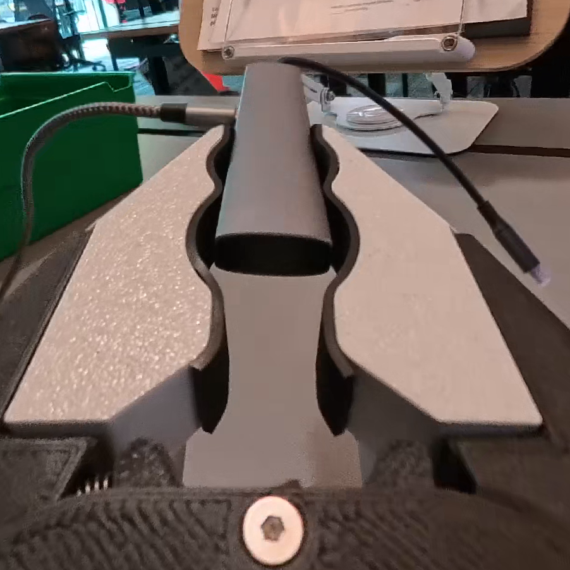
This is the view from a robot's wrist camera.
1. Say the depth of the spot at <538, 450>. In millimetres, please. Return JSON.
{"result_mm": 67}
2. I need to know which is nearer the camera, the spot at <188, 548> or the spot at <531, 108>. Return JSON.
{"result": "spot at <188, 548>"}
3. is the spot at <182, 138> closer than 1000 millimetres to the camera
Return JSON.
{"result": true}
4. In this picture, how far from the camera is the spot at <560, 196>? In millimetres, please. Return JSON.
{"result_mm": 353}
